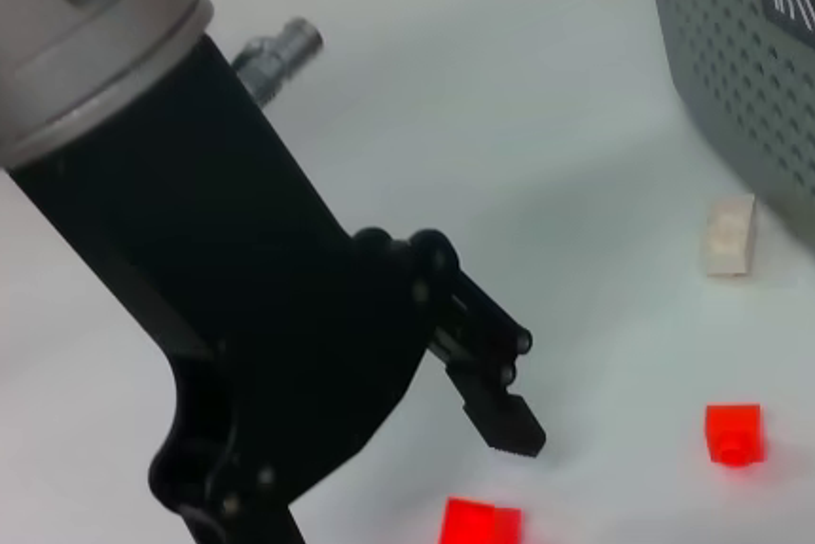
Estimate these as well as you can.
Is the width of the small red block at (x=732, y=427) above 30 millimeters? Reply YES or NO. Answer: NO.
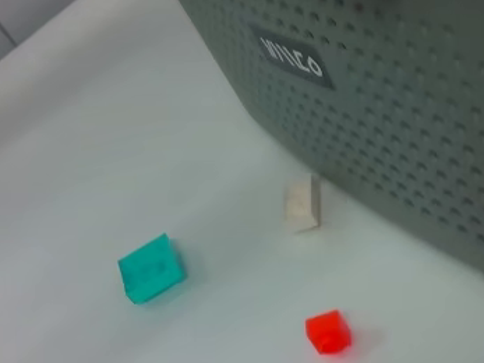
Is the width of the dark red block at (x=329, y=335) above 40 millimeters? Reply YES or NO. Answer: NO.
